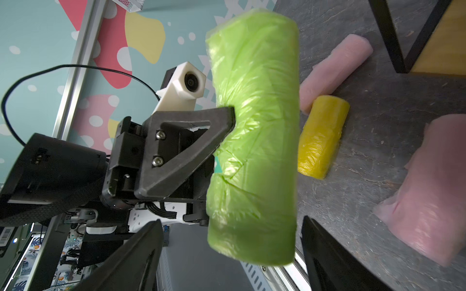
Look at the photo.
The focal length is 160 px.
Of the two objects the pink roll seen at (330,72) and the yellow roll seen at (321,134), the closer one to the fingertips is the yellow roll.
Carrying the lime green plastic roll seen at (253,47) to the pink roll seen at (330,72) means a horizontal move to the right in the frame.
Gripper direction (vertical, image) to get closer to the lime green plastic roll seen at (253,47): up.
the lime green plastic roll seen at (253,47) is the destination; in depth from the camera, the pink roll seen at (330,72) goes closer
